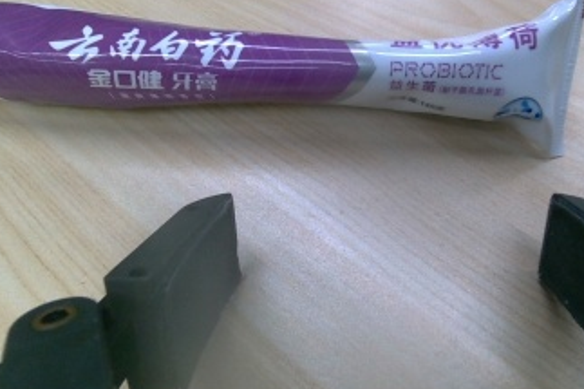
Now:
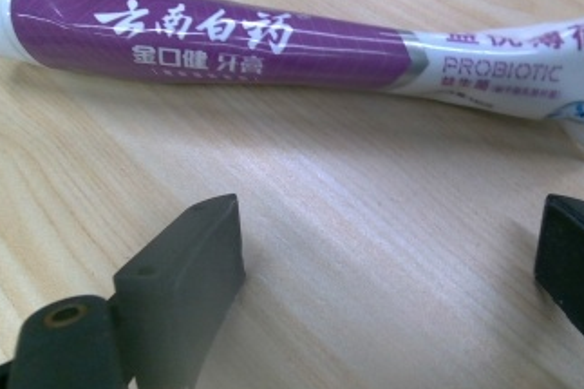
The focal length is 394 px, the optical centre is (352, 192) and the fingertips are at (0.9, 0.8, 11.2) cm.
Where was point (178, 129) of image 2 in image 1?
[138, 153]
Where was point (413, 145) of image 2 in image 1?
[372, 154]
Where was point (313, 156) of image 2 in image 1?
[274, 170]
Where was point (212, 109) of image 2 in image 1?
[173, 132]
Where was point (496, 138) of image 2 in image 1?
[452, 141]
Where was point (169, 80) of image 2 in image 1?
[127, 105]
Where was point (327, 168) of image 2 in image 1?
[287, 181]
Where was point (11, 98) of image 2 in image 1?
out of view
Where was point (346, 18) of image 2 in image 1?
[296, 34]
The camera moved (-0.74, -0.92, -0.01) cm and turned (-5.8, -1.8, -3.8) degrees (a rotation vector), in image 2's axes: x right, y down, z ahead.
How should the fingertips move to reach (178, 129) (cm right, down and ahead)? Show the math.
Match in image 1: (138, 153)
Lens distortion: small
Without the rotation = (138, 153) rotated by (5.8, 1.8, 3.8) degrees = (155, 99)
Disparity in y = 99 - 129 = -30 px
Pixels from centre = 99 - 192 = -93 px
Depth = (focal length × move down - pixels from centre × move ahead) / disparity = (394 × (-0.92) - (-93) × (-0.01)) / (-30) = (-362.48 - 0.93) / (-30) = -363.41 / (-30) = 12.1 cm
Right of the camera = (x - centre x) × depth / focal length = (178 - 352) × 12.1 / 394 = -5.3 cm
Down from the camera = (y - centre y) × depth / focal length = (129 - 192) × 12.1 / 394 = -1.9 cm
Offset = (right, down, depth) - fingertips = (-5.3, -1.9, 12.1) - (0.9, 0.8, 11.2) = (-6.2, -2.7, 0.9) cm
Would the fingertips close on that exact spot? no
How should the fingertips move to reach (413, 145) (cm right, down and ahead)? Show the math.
Match in image 1: (372, 154)
Lens distortion: small
Without the rotation = (372, 154) rotated by (5.8, 1.8, 3.8) degrees = (389, 115)
Disparity in y = 115 - 145 = -30 px
Pixels from centre = 115 - 192 = -77 px
Depth = (focal length × move down - pixels from centre × move ahead) / disparity = (394 × (-0.92) - (-77) × (-0.01)) / (-30) = (-362.48 - 0.77) / (-30) = -363.25 / (-30) = 12.1 cm
Right of the camera = (x - centre x) × depth / focal length = (413 - 352) × 12.1 / 394 = 1.9 cm
Down from the camera = (y - centre y) × depth / focal length = (145 - 192) × 12.1 / 394 = -1.4 cm
Offset = (right, down, depth) - fingertips = (1.9, -1.4, 12.1) - (0.9, 0.8, 11.2) = (1.0, -2.2, 0.9) cm
Would the fingertips close on that exact spot? no
